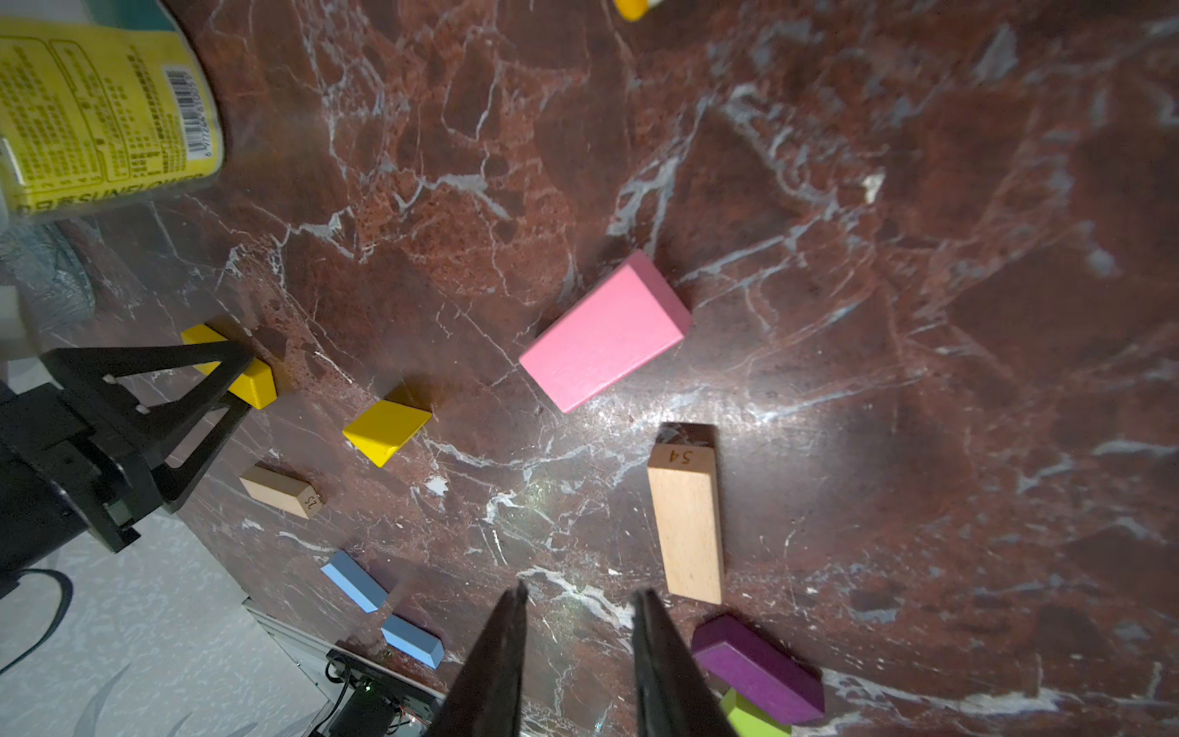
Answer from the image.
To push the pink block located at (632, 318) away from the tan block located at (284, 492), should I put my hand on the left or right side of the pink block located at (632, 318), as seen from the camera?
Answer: Left
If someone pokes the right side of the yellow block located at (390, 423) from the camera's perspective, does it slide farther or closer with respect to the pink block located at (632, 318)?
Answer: Farther
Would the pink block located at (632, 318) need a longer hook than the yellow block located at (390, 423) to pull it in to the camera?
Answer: No
